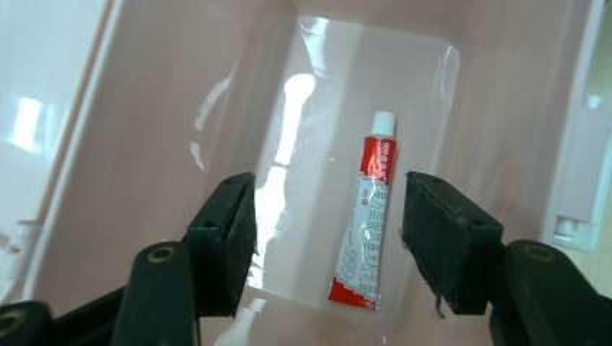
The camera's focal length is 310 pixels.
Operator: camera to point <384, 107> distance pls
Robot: 223 mm
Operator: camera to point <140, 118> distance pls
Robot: 146 mm
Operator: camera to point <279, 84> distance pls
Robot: 238 mm
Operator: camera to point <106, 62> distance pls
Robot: 122 mm
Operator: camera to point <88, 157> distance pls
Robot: 122 mm
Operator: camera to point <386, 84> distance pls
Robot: 225 mm
